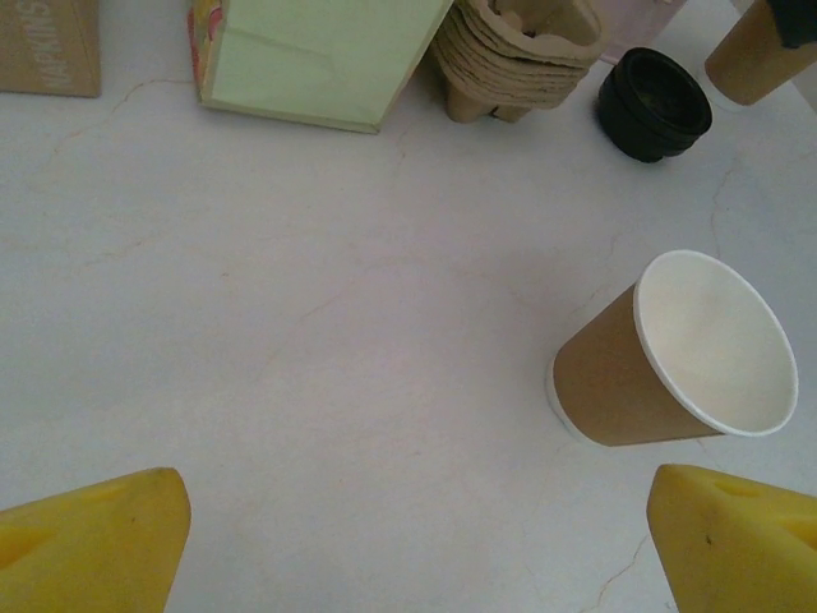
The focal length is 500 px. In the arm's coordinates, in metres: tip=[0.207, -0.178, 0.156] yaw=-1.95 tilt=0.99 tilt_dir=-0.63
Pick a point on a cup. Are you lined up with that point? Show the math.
Cup: at (687, 358)
Going straight down, the gripper lands at: (297, 540)
Offset right in the image ≈ 0.191 m
Offset up in the image ≈ 0.089 m
Image right, in the arm's axes = (cos(yaw), sin(yaw)) = (cos(-1.95), sin(-1.95)) = (-0.370, -0.929)
Image up, in the arm's axes = (-sin(yaw), cos(yaw)) = (0.929, -0.370)
Move = offset right × image right + offset up × image up = 0.191 × (-0.370, -0.929) + 0.089 × (0.929, -0.370) = (0.012, -0.210) m
Target = tip + move = (0.207, -0.178) + (0.012, -0.210) = (0.219, -0.388) m
Length of the move = √(0.012² + (-0.210)²) = 0.210 m
Lined up (within 0.02 m)? 0.210 ≥ 0.02, so no
